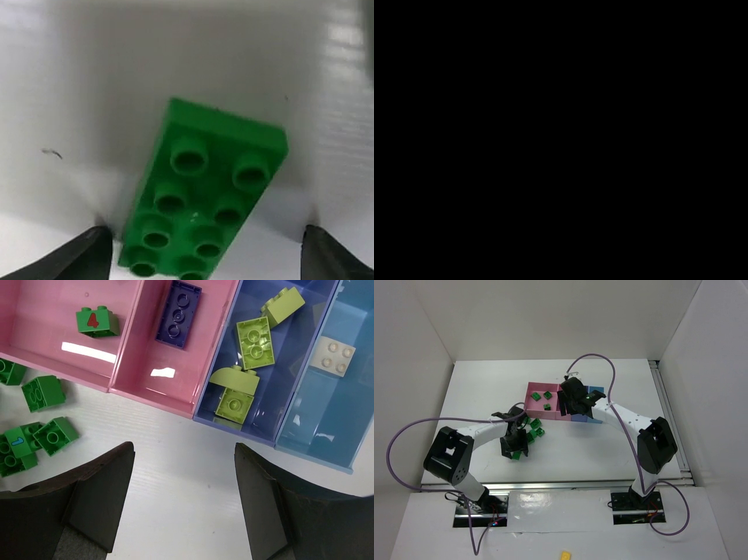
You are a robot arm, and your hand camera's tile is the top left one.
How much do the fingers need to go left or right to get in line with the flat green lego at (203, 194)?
0.5 centimeters right
